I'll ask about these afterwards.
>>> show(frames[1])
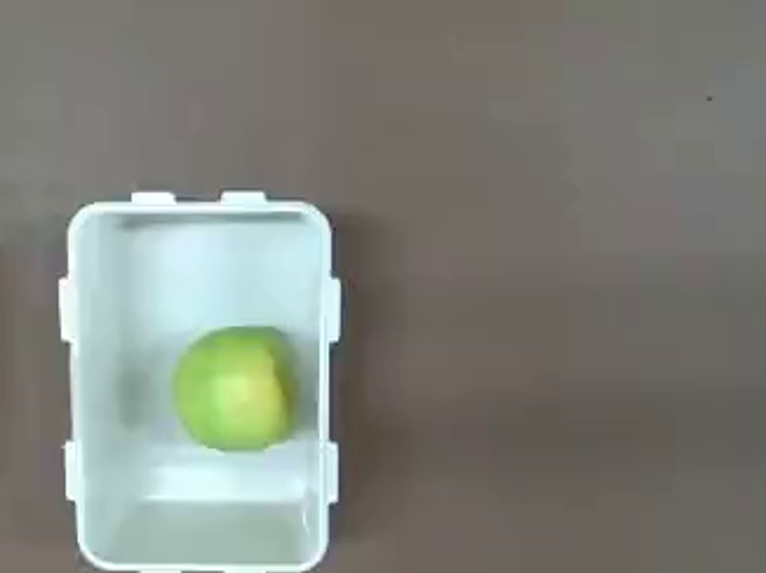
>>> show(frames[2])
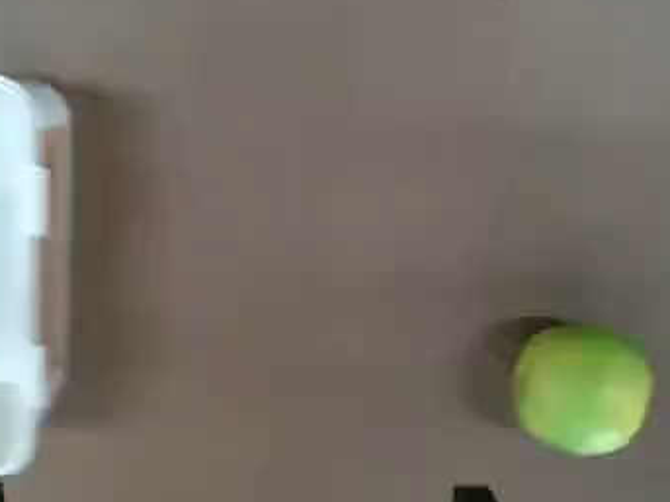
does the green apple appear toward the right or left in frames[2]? right
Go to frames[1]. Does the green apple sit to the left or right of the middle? left
